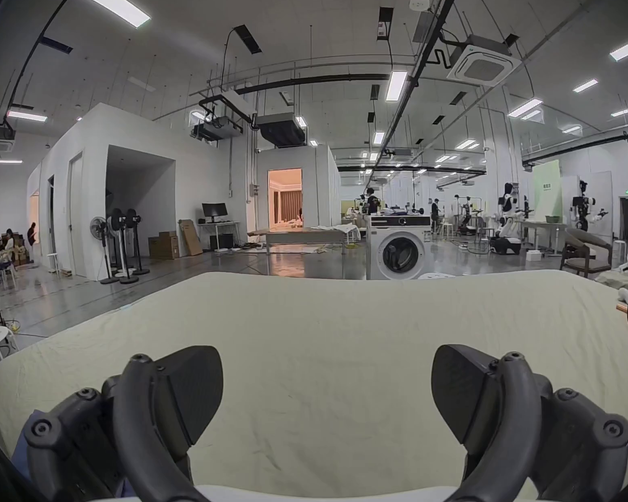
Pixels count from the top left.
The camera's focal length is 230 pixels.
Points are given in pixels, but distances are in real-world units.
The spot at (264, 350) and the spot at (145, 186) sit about 631.9 centimeters from each other.
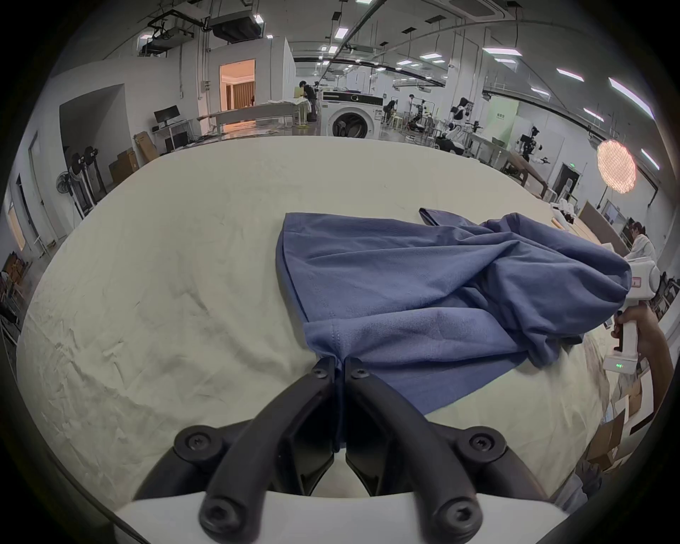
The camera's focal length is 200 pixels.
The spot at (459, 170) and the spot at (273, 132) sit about 518.0 centimeters from each other.
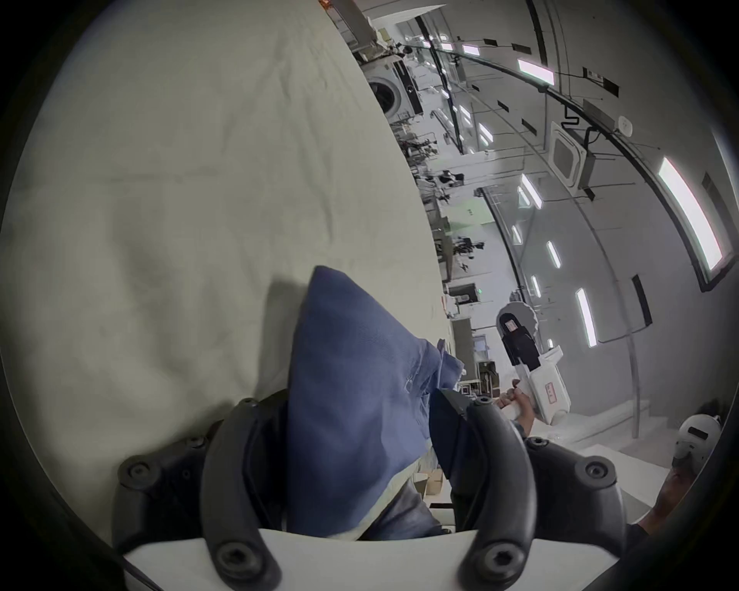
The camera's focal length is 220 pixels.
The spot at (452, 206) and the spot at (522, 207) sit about 553.7 centimeters from each other.
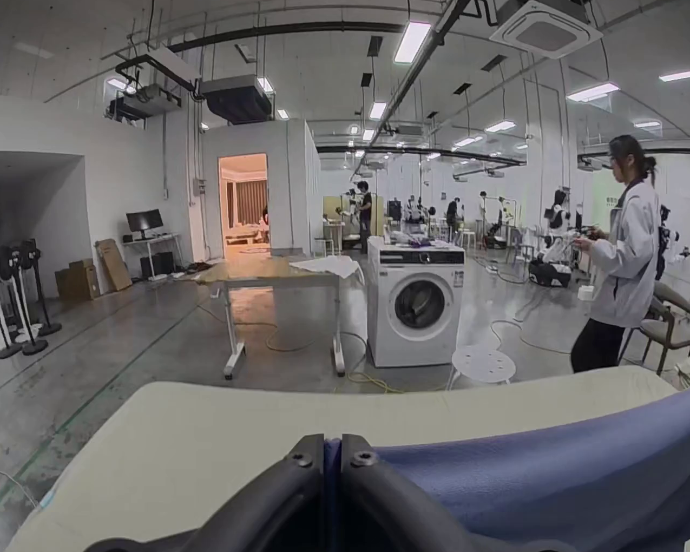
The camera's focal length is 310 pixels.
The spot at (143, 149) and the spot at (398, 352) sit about 625.5 centimeters from each other.
